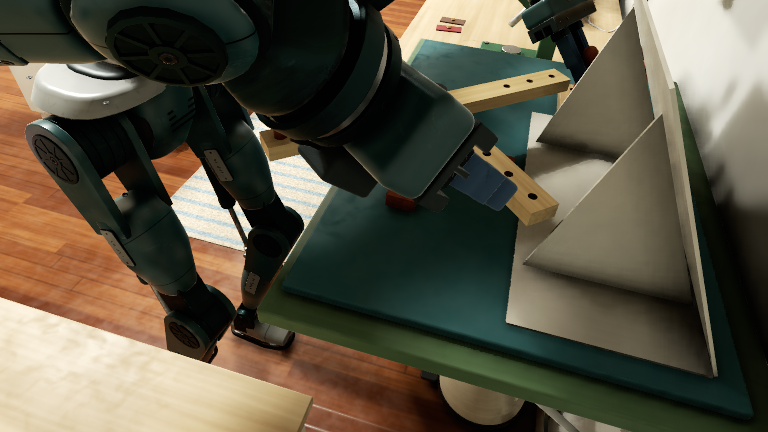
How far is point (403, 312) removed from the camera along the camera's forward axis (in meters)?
0.48

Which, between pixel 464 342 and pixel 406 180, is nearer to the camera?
pixel 406 180

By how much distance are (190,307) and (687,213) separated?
0.82 meters

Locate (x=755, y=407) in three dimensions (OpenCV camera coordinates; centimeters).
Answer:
(33.8, 17.4, 43.9)

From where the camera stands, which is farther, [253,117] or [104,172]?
[253,117]

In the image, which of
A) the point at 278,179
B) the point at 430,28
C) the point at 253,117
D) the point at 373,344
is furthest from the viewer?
the point at 253,117

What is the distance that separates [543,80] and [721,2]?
38.6 centimetres

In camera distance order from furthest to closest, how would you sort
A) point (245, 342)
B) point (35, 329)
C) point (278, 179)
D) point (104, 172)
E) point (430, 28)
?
1. point (278, 179)
2. point (245, 342)
3. point (430, 28)
4. point (104, 172)
5. point (35, 329)

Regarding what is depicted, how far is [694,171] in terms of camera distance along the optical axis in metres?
0.70

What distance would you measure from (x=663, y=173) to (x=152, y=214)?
0.74 m

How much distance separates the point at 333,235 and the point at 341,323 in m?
0.11

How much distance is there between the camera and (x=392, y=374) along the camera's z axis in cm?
142.1

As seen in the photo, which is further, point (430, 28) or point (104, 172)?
point (430, 28)

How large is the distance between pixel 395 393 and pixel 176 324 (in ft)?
2.28

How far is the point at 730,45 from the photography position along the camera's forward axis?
72.4cm

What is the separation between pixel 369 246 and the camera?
54.4cm

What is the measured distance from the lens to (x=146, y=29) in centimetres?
13.9

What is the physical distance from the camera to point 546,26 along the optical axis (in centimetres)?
67.9

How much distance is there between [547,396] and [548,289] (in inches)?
4.47

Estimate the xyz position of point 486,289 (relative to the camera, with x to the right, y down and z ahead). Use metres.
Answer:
(0.108, 0.077, 0.508)

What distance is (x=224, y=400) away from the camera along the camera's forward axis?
552 mm

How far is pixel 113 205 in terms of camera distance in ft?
2.48

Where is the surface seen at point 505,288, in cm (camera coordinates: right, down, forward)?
(12.8, 7.7, 51.0)
